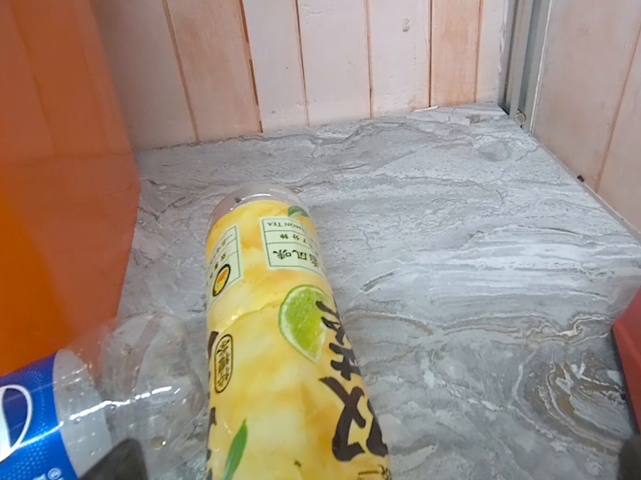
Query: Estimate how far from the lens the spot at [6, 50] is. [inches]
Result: 7.8 in
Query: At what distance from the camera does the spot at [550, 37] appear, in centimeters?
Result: 44.5 cm
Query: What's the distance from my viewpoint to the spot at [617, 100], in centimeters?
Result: 37.5 cm
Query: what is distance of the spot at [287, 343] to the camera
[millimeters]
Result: 189 mm
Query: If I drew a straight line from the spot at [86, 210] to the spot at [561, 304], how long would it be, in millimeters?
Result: 272 mm
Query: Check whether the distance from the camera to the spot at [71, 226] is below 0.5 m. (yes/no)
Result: yes
